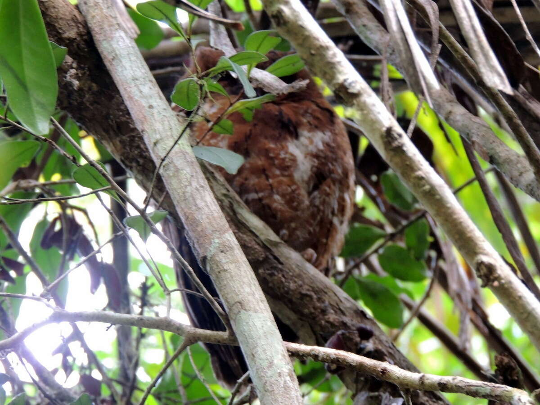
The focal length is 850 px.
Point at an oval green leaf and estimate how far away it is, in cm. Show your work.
Location: (220, 157)
Opposite edges: (193, 148), (241, 164)
Span in the image = √((241 - 193)² + (164 - 148)²) = 51 px
True span ≈ 2.8 cm
Distance from the camera = focal length × true span / span in the image = 850 × 2.8 / 51 = 46.7 cm
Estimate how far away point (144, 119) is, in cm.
43.4
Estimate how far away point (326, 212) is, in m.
0.616
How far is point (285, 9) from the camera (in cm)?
40.6
